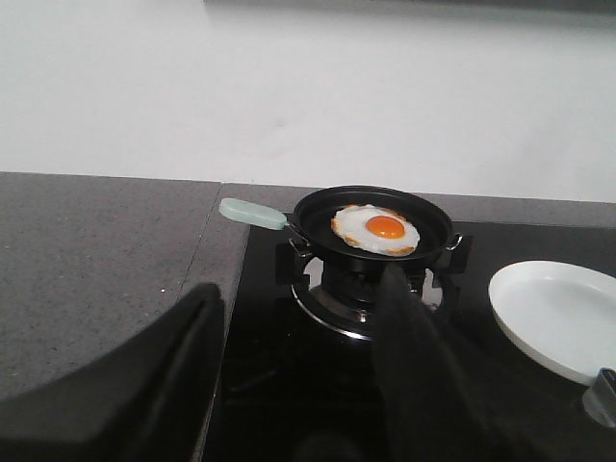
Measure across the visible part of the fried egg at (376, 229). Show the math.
Physical size ≈ 9.4 cm
Edge pixels: (333, 218), (418, 241)
Size in pixels = √((418 - 333)² + (241 - 218)²) = 88 px
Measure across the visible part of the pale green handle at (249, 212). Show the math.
Physical size ≈ 6.4 cm
Edge pixels: (220, 205), (287, 222)
Size in pixels = √((287 - 220)² + (222 - 205)²) = 69 px
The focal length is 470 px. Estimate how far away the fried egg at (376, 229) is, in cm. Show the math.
Depth = focal length × physical size / size in pixels = 470 × 9.4 / 88 = 50.2 cm
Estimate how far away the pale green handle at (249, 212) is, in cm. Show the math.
Depth = focal length × physical size / size in pixels = 470 × 6.4 / 69 = 43.6 cm
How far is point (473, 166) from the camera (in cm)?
75.4
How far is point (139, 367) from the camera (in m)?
0.08
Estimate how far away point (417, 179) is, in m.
0.76
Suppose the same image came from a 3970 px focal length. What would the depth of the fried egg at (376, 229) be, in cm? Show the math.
Depth = focal length × physical size / size in pixels = 3970 × 9.4 / 88 = 424.1 cm
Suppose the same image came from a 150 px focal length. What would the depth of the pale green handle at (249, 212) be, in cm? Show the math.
Depth = focal length × physical size / size in pixels = 150 × 6.4 / 69 = 13.9 cm
